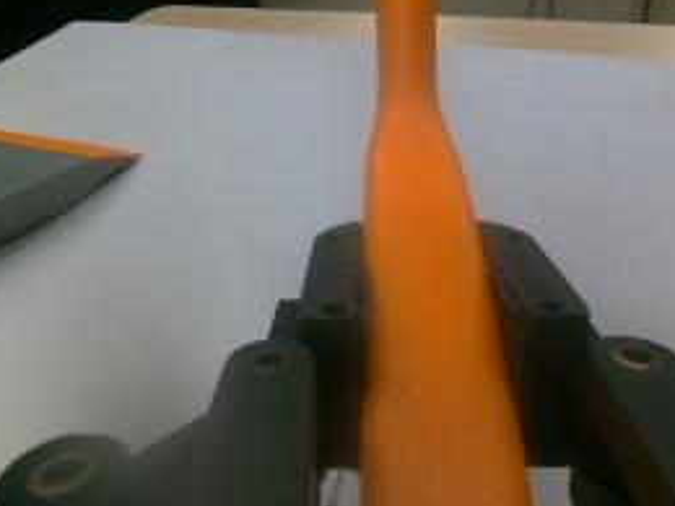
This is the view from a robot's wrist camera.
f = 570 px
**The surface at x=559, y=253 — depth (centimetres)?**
Approximately 21.5 cm

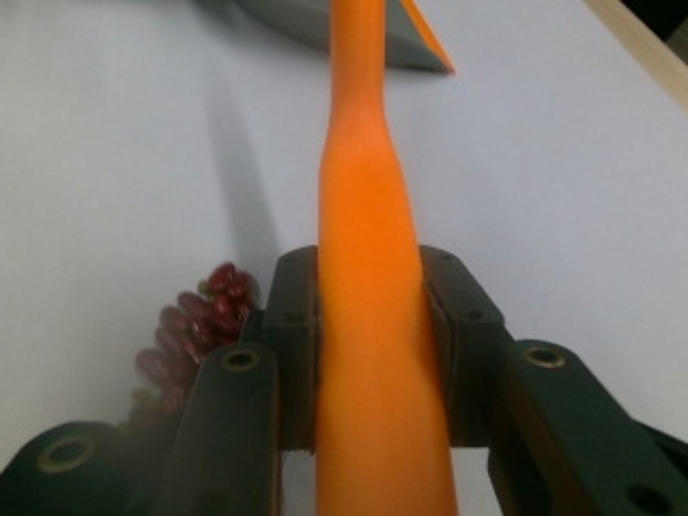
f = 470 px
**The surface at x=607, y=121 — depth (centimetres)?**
Approximately 29.9 cm

